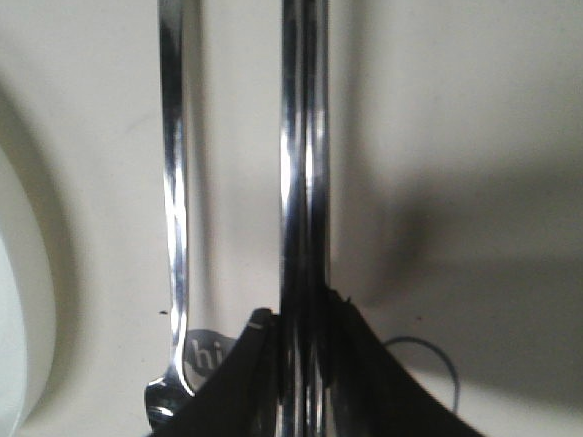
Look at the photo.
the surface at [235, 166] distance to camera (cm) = 13.6
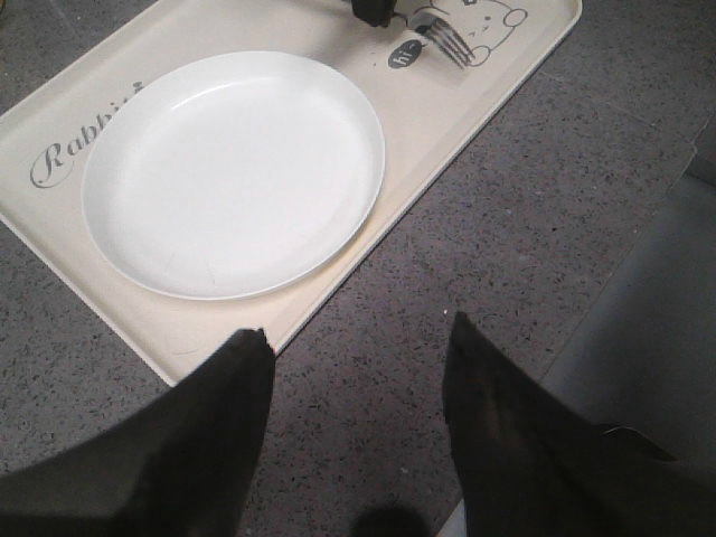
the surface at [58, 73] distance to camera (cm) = 41.8
